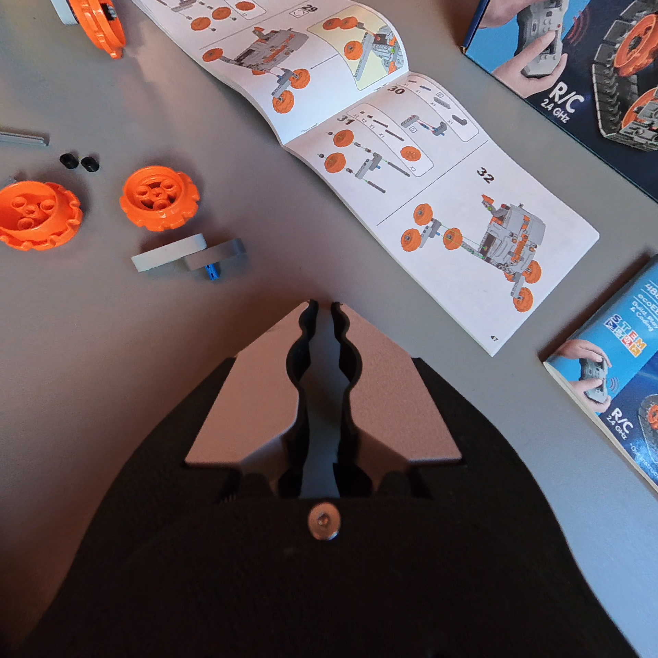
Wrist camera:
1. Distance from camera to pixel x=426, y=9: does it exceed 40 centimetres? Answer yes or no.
No
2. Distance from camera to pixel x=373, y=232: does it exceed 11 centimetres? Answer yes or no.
Yes
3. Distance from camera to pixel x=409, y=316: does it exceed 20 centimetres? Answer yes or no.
No
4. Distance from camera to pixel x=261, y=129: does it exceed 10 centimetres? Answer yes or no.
Yes
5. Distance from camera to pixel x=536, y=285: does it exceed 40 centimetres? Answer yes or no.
No
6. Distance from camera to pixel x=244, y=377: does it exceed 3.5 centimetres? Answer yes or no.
Yes
